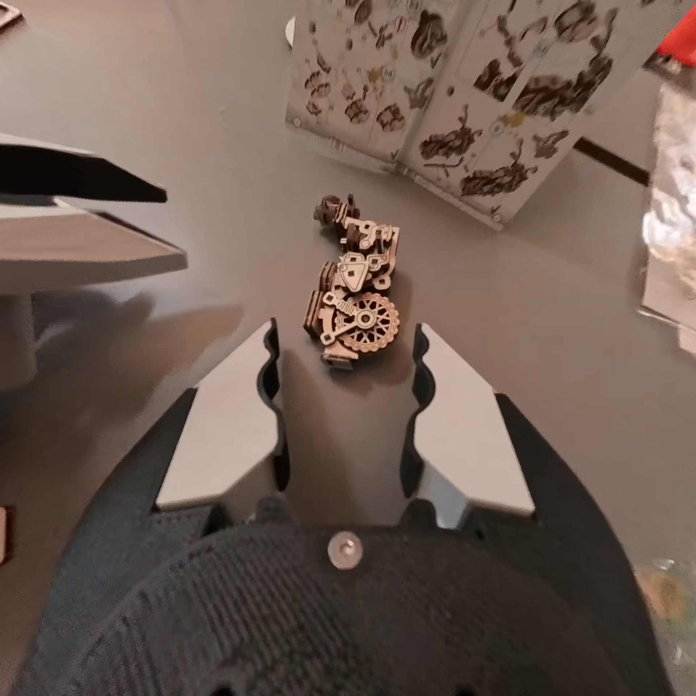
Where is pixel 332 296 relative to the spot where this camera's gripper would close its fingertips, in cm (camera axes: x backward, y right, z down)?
(-0.4, -0.8, -1.3)

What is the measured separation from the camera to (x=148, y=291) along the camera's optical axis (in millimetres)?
162

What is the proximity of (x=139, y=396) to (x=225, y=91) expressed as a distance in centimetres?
22.6

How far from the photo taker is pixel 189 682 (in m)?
0.037

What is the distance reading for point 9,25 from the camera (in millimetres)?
204

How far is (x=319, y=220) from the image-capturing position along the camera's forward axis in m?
0.183

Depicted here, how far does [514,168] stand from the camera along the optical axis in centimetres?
18.5

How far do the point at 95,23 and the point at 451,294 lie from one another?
33.1 centimetres

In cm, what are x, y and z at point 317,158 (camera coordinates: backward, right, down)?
(-21.0, -2.2, -13.6)

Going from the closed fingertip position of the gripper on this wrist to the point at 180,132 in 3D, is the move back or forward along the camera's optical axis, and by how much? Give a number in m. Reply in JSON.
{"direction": "forward", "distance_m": 0.046}

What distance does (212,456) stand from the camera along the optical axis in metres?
0.070

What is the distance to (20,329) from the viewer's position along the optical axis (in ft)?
0.274

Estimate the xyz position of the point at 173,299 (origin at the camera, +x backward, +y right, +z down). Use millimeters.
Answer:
(-163, -97, -27)

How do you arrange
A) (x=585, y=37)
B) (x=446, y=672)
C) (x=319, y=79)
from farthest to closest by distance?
(x=319, y=79)
(x=585, y=37)
(x=446, y=672)

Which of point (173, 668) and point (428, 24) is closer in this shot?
point (173, 668)

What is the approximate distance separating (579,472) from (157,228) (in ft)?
0.930

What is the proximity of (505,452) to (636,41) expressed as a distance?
0.202 metres

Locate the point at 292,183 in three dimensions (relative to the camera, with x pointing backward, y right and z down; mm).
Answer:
(-200, -38, -113)

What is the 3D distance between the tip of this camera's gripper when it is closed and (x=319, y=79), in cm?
15.5

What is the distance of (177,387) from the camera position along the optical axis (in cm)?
14.9

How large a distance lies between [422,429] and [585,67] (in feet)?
0.662

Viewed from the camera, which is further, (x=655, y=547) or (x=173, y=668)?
(x=655, y=547)

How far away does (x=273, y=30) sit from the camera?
24.5 centimetres

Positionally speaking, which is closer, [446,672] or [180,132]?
[446,672]

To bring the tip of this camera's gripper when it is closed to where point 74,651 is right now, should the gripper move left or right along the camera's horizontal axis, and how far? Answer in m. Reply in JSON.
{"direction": "left", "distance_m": 0.040}

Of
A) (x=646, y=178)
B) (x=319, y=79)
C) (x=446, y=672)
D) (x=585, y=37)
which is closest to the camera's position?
(x=446, y=672)

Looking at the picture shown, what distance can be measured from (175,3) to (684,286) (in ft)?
1.505
